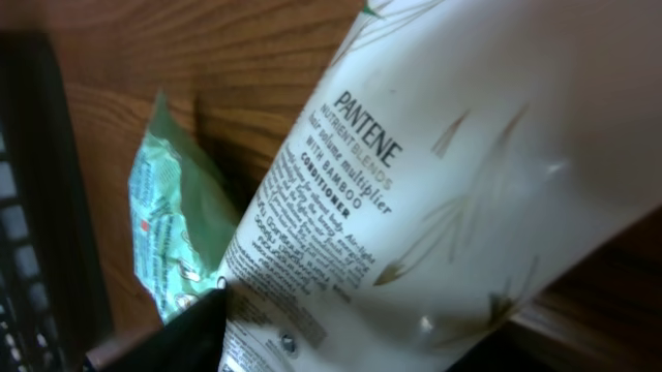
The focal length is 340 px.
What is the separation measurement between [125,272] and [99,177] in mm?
81

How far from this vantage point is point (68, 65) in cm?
25.8

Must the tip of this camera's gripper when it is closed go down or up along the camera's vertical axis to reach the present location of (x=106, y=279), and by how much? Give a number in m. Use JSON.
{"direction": "down", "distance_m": 0.058}

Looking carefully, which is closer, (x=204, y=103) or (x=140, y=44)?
(x=204, y=103)

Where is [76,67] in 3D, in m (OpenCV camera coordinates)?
(-0.189, -0.088, 0.249)

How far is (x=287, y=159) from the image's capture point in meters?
0.08

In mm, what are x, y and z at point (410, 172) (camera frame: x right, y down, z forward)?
(15, -2, 62)

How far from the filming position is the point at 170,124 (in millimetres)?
130

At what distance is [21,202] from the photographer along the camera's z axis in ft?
0.90

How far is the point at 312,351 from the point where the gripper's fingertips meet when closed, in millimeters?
16

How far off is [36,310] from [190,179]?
0.30m

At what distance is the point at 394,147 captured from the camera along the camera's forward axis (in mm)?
63

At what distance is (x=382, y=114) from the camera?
6.3cm

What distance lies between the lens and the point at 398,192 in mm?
63

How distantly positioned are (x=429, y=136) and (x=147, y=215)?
0.12 meters

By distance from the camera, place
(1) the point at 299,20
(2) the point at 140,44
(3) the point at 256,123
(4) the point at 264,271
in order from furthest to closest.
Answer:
(2) the point at 140,44
(3) the point at 256,123
(1) the point at 299,20
(4) the point at 264,271

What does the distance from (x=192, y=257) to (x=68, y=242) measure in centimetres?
27.7

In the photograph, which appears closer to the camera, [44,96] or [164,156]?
[164,156]

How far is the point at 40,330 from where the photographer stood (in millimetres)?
304

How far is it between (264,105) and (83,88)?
203 mm

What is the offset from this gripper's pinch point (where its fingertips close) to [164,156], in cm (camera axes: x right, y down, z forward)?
(-5.9, -4.5, 2.7)

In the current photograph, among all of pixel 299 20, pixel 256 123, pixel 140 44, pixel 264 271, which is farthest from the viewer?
pixel 140 44

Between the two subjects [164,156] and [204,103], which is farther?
[204,103]

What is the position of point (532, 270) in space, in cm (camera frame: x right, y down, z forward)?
(3.7, 1.6, 6.1)

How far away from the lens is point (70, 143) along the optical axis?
0.29 m

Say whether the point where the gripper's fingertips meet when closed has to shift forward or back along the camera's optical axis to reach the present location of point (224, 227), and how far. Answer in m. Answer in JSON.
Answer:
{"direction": "forward", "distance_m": 0.023}
